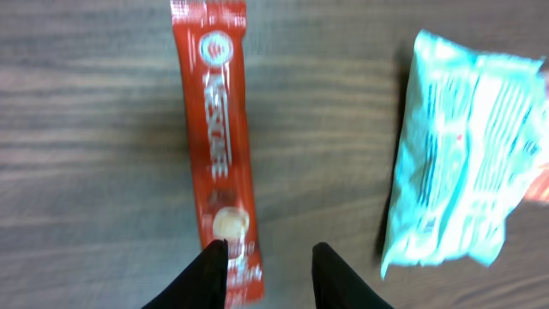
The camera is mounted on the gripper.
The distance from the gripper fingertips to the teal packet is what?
about 4.9 inches
